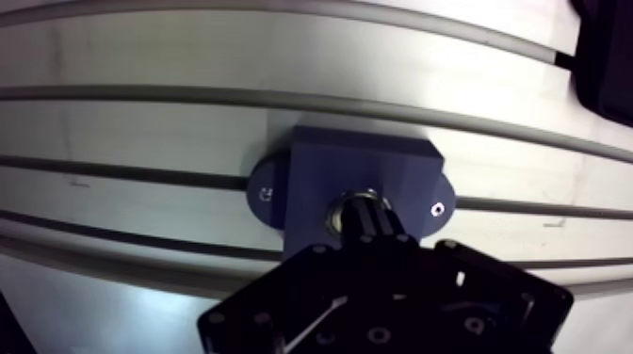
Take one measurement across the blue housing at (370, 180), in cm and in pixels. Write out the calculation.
Real size ~ 10.2 cm
Edge pixels: (248, 198), (440, 171)
Apparent size = sqrt((440 - 248)**2 + (198 - 171)**2) = 194 px
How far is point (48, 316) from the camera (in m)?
0.252
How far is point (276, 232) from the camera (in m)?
0.217
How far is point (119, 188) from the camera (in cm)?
20.5
